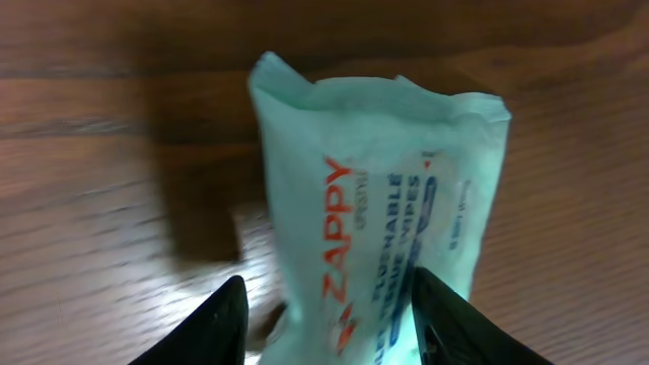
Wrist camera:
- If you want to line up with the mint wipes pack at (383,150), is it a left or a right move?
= right
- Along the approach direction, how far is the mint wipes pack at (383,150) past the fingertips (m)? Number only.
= 0.016
